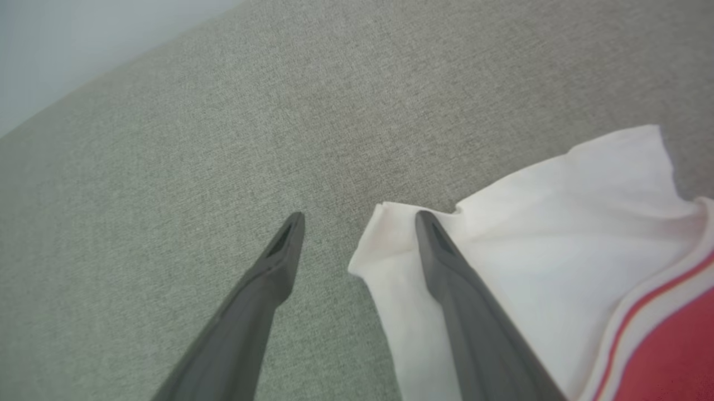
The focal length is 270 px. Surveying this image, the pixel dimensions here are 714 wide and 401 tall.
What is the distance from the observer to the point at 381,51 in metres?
0.15

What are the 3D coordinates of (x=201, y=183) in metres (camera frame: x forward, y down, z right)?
(0.148, -0.015, -0.086)

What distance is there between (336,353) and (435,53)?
0.531 ft

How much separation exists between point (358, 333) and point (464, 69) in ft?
0.47

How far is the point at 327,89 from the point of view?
150mm

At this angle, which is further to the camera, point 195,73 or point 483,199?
point 195,73

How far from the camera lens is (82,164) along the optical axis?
16.8cm

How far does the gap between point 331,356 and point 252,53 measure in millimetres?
178

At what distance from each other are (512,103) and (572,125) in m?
0.03

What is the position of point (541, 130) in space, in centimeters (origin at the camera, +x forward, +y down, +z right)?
(12.9, -3.9, 8.9)

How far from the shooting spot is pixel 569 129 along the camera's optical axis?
12.8cm

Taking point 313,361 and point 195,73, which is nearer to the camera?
point 313,361

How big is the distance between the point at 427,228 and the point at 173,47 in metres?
0.21

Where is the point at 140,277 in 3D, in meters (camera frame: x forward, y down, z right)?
(0.143, 0.036, -0.117)

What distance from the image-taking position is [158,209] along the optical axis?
149 millimetres

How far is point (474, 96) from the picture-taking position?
13.7 cm

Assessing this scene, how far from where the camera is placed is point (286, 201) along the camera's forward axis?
5.44 inches

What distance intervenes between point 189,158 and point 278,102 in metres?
0.06

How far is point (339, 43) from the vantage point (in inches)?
6.20

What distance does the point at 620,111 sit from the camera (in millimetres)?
127
